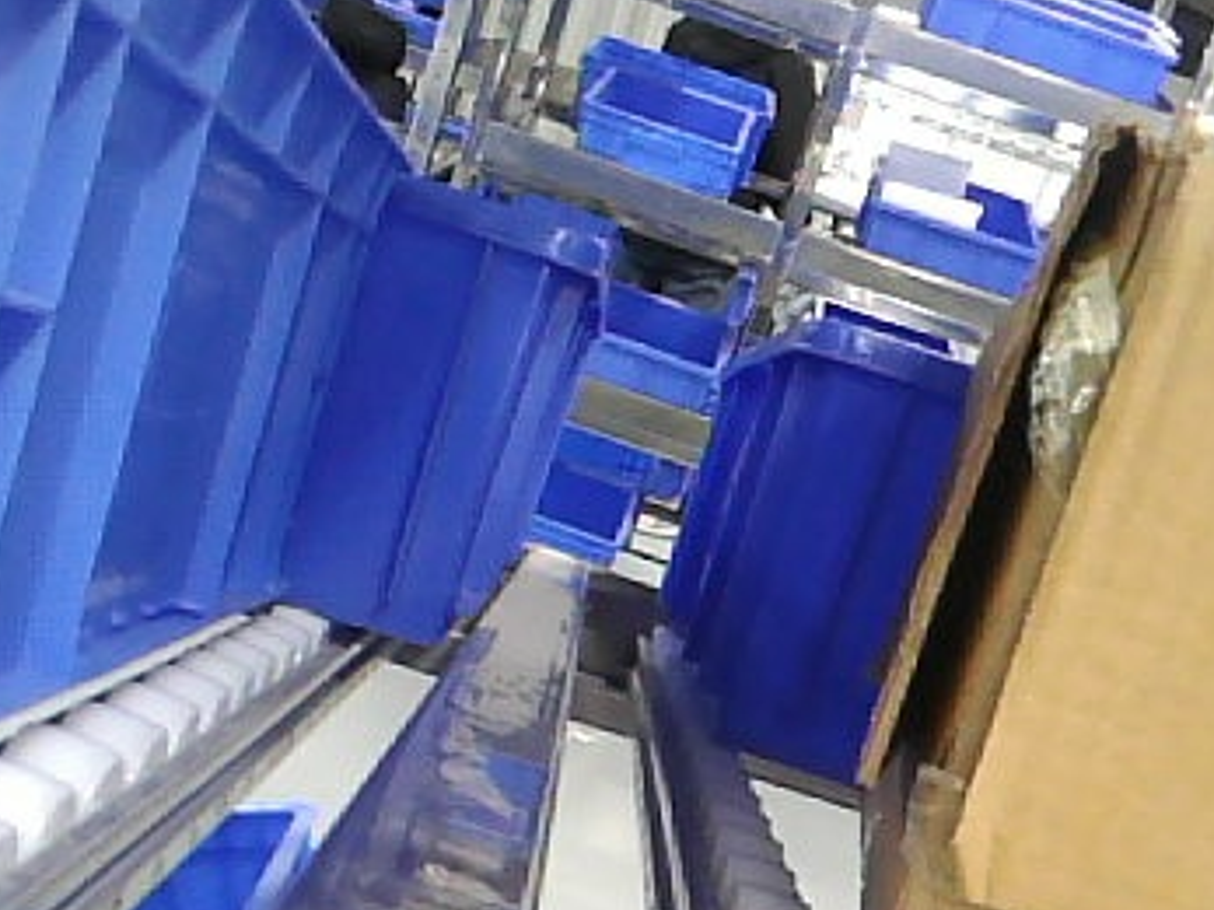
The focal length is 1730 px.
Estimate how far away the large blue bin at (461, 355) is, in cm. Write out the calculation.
Actual size ≈ 16.9 cm
Edge pixels: (373, 627), (510, 205)
Size in the image = √((510 − 373)² + (627 − 205)²) = 444 px
Distance from the camera = focal length × actual size / size in the image = 1730 × 16.9 / 444 = 65.8 cm
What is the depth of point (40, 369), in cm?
30.2
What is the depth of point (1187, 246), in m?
0.341
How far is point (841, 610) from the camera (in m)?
0.679
